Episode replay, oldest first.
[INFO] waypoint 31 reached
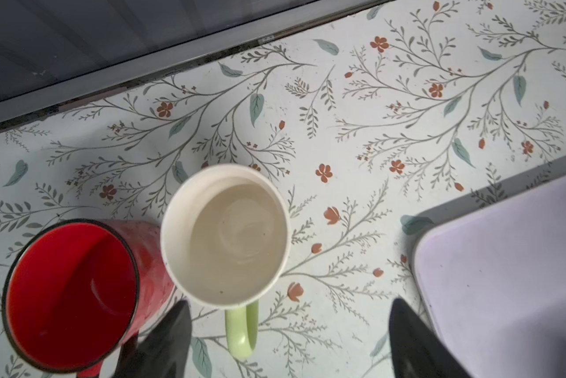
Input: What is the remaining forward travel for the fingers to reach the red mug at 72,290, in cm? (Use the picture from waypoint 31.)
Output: 11.0
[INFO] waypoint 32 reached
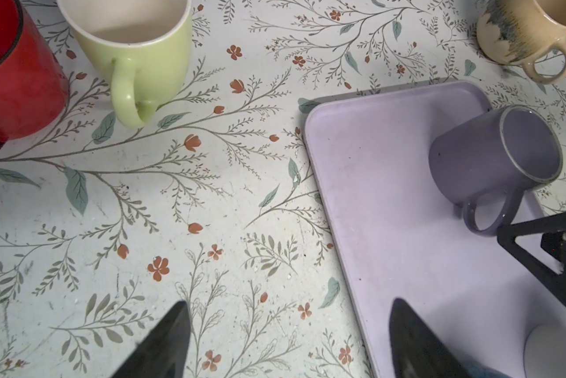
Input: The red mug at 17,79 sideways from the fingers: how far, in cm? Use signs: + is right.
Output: -17.6
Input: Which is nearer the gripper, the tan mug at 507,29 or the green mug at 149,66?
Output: green mug
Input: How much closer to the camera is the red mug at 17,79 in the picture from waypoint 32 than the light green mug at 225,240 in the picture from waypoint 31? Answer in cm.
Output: 9.0
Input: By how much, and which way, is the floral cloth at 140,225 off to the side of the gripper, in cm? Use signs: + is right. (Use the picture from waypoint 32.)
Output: -12.3
